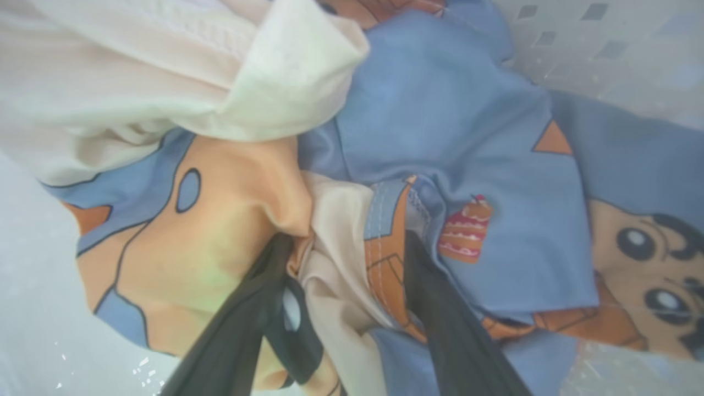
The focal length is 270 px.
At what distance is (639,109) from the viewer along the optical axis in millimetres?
137

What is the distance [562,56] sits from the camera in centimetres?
12.5

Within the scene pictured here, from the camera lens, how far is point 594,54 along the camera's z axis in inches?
5.08

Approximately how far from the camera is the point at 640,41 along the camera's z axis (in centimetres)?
13.4

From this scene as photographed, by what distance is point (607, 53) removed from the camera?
0.428 feet

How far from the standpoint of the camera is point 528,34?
120 millimetres

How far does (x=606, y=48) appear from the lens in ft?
0.427
